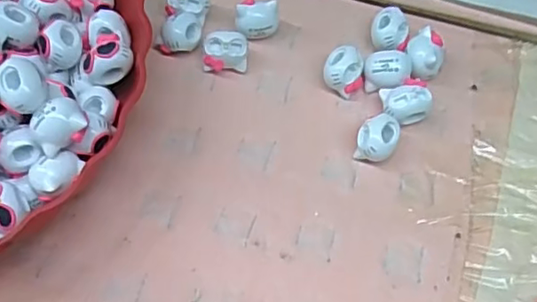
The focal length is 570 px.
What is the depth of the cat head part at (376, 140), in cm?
30.5
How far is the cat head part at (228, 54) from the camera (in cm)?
33.0
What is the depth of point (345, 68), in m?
0.315
